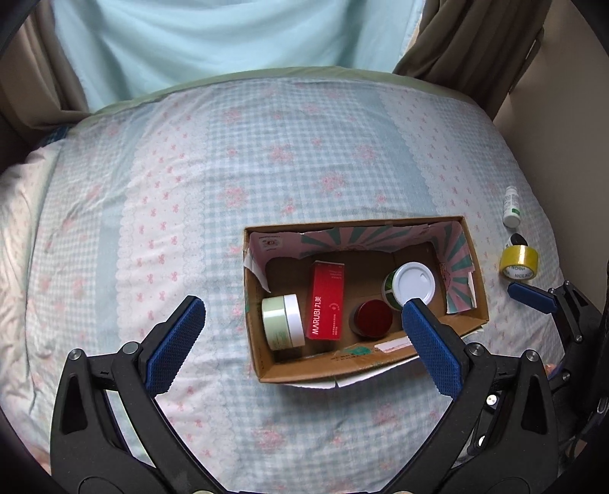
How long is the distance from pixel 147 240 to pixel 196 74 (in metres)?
0.70

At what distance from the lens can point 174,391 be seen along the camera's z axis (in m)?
0.26

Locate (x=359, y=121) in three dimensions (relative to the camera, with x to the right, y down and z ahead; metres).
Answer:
(0.123, -0.252, 0.478)

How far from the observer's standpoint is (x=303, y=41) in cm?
63.3

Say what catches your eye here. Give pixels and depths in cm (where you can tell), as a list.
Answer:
- red carton [327,306]: 29.3 cm
- green jar [282,323]: 25.5 cm
- red-lidded jar [372,319]: 29.3 cm
- white-lidded jar [413,283]: 30.2 cm
- bottle [510,207]
- box [266,357]: 24.3 cm

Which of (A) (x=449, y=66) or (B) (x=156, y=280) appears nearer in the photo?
(B) (x=156, y=280)

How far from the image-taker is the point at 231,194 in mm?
386

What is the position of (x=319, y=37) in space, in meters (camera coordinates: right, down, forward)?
(0.053, -0.704, 0.622)

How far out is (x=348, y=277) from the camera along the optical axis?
13.72 inches

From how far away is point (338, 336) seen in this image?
28.0 centimetres

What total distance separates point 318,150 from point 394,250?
0.766 feet

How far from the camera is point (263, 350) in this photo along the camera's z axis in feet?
0.79

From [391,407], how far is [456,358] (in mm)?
322

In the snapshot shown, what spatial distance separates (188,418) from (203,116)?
1.940 feet

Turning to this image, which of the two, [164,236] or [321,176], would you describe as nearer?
[164,236]

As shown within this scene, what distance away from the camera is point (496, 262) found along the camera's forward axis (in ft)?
1.26

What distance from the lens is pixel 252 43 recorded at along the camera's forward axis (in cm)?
60.5

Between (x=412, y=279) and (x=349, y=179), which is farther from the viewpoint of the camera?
(x=349, y=179)
